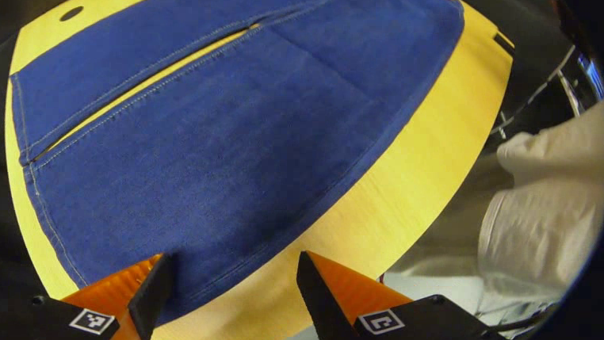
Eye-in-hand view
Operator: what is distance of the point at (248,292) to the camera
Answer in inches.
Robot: Approx. 5.6 in.
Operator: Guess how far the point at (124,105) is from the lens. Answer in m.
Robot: Approx. 0.164 m.
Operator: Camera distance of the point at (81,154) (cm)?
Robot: Approx. 14.1 cm.
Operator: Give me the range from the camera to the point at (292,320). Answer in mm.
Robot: Approx. 140 mm.
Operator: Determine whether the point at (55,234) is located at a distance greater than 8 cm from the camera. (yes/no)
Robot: Yes.
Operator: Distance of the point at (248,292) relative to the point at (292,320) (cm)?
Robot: Approx. 3.7 cm.
